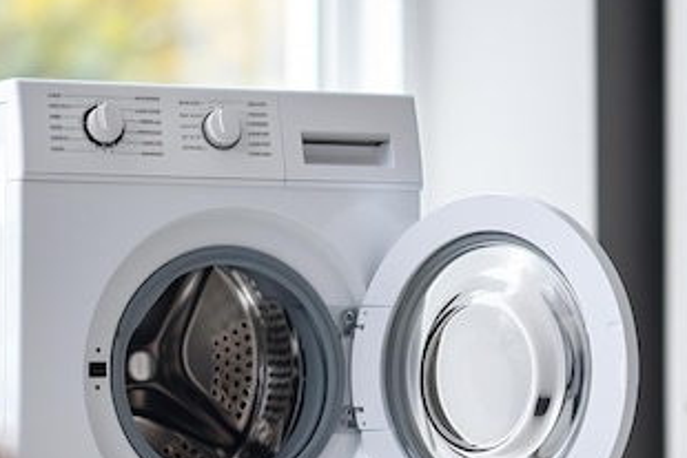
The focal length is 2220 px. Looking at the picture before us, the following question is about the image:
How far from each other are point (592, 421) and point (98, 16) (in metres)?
3.43

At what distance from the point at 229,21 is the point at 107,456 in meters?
1.58

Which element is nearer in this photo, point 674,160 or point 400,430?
point 400,430

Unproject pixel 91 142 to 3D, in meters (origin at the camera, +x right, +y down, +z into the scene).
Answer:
(-0.27, -0.09, 2.40)

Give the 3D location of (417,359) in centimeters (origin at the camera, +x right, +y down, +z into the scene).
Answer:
(8, 15, 246)

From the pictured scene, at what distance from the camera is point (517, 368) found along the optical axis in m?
2.38

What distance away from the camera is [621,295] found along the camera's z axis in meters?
2.23

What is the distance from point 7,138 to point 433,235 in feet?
1.54

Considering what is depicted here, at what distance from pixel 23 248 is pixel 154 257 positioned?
152 millimetres

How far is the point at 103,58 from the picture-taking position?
17.4ft

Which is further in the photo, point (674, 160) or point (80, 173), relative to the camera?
point (674, 160)

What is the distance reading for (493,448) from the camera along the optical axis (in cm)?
240

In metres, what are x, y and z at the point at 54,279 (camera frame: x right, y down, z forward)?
(-0.31, 0.05, 2.37)

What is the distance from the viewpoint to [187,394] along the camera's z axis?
2.53 m

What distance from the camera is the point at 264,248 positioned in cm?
249

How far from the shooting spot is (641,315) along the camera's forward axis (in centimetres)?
355

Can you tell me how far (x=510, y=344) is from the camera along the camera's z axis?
7.84 ft

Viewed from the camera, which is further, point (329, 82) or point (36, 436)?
point (329, 82)

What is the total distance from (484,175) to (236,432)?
3.75 feet

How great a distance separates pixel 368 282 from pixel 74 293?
35 cm

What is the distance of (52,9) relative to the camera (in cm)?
512
